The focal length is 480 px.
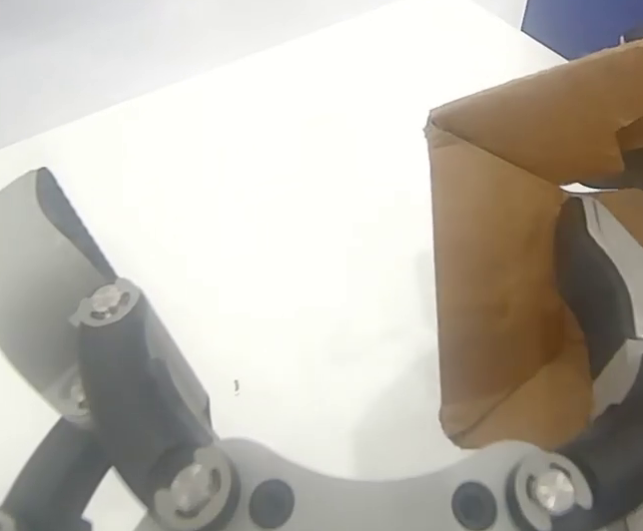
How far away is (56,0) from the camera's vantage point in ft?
6.893

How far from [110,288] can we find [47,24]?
2.450m

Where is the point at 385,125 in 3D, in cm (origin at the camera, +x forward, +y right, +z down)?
(52.1, 7.2, -15.7)

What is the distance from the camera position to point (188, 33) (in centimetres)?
186.7

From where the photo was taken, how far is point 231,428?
14.70 inches

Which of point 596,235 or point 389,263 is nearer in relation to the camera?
point 596,235

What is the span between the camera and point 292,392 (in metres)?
0.382

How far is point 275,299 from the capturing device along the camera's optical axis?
16.67 inches

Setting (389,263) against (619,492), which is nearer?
(619,492)

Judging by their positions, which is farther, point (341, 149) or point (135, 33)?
point (135, 33)

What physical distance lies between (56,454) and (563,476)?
0.082m

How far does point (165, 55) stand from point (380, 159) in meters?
1.629

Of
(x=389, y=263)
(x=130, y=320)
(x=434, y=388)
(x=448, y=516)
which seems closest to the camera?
(x=448, y=516)

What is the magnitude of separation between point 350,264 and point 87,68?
1.821 m

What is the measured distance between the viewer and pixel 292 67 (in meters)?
0.587

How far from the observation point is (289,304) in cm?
42.0

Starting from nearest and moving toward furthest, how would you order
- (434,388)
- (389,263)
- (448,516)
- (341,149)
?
(448,516)
(434,388)
(389,263)
(341,149)

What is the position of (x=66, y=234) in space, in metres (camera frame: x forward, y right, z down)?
(0.091, -0.046, -0.006)

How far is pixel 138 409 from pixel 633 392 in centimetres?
7.7

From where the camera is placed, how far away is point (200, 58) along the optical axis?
1.770m

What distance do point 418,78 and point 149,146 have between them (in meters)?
0.327

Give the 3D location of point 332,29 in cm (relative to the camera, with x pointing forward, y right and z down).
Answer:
(62.4, 1.3, -32.6)

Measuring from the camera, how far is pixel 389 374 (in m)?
0.379
